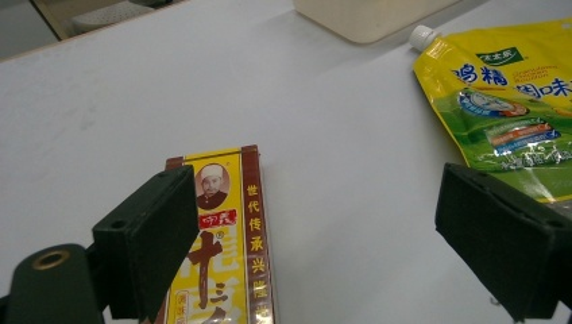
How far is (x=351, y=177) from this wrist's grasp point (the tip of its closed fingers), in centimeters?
8.7

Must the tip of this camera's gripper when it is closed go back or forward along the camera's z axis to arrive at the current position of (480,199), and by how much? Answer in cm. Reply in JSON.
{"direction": "back", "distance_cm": 4.0}

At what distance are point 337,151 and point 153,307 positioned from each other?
0.161 m

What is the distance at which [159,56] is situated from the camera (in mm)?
314

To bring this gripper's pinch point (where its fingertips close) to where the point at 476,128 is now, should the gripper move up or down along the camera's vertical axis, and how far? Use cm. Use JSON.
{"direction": "up", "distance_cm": 2.8}

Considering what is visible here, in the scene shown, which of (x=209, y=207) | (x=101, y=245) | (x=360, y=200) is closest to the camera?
(x=101, y=245)

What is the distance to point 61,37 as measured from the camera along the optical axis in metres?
1.122

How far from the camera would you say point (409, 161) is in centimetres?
19.8

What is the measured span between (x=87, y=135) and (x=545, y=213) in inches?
11.30

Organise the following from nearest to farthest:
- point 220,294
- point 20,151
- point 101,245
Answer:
point 101,245 → point 220,294 → point 20,151

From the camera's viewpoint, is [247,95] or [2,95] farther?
[2,95]

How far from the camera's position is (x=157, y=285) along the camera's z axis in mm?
71

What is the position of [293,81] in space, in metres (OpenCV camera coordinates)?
(0.006, -0.073, 0.266)

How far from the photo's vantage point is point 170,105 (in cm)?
25.7

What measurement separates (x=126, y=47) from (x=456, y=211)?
0.369 meters

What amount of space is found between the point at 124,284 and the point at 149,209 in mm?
16

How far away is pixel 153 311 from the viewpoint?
6.9 cm

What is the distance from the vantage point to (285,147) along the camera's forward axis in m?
0.216

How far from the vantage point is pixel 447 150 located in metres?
0.202

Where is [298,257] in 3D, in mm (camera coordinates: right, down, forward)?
(7, 53, 163)

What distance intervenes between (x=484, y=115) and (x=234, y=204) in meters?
0.165

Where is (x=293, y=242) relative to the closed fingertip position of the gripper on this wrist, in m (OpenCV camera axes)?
(-0.006, 0.039, 0.055)

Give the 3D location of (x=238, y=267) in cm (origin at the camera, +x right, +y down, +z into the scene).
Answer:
(-2.3, 5.0, 13.8)

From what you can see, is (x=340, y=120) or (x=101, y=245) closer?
(x=101, y=245)

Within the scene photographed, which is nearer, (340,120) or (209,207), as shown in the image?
(209,207)

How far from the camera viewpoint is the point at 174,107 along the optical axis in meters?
0.256
